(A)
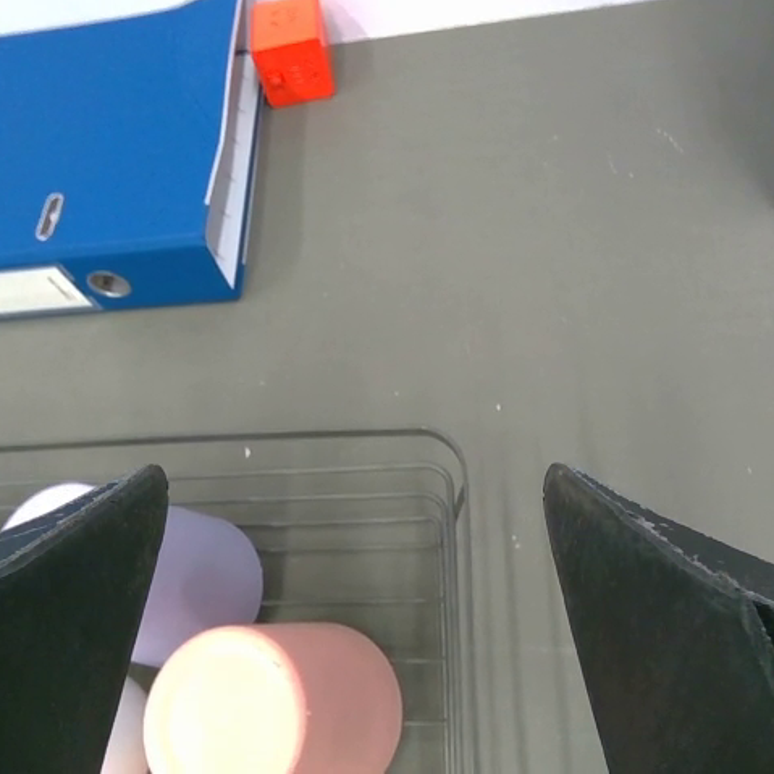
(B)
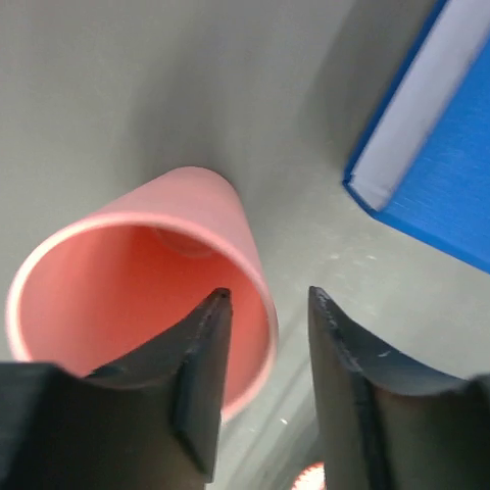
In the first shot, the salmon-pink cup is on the left.
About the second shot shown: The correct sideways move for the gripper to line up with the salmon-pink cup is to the left.
